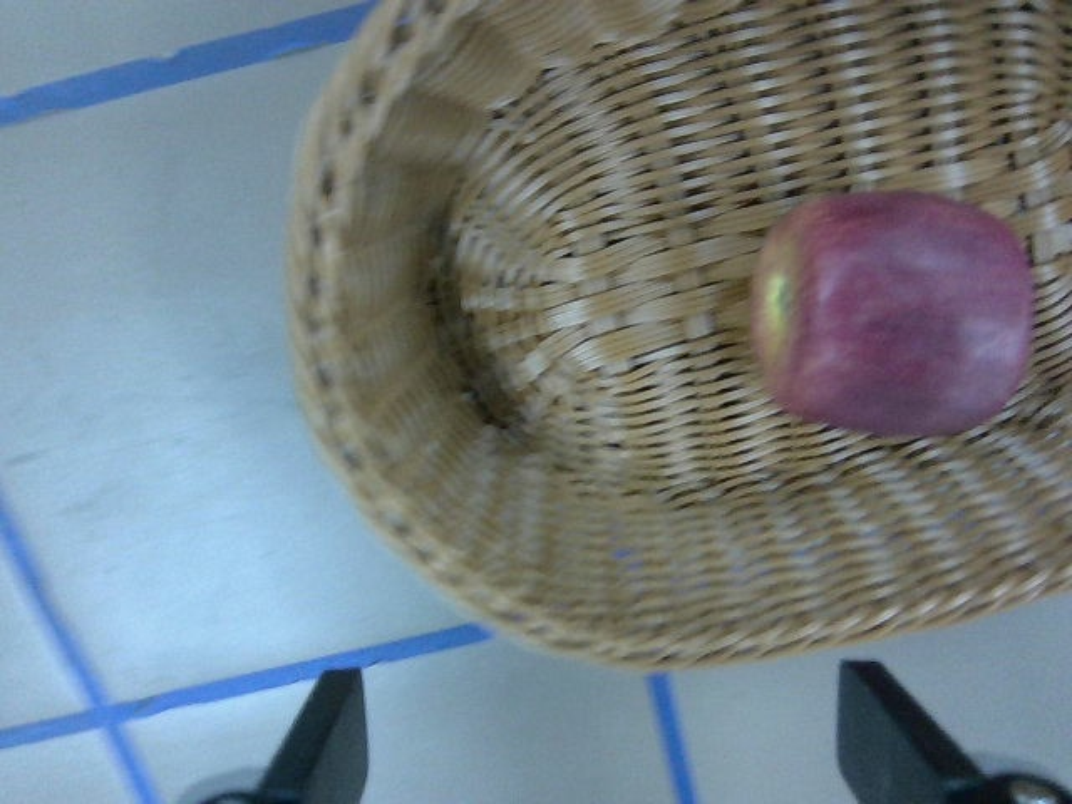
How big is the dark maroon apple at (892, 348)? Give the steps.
Physical size ≈ 7.0 cm
Opposite edges: (892, 193), (892, 434)
Apparent size = 434 − 193 = 241 px
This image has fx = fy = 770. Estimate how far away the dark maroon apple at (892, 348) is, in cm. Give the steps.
Distance = focal length × physical size ÷ apparent size = 770 × 7.0 ÷ 241 = 22.4 cm
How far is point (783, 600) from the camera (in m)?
0.268
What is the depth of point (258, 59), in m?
0.256
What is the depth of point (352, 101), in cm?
19.9
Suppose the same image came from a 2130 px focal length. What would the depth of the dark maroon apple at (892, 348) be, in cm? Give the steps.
Distance = focal length × physical size ÷ apparent size = 2130 × 7.0 ÷ 241 = 61.9 cm
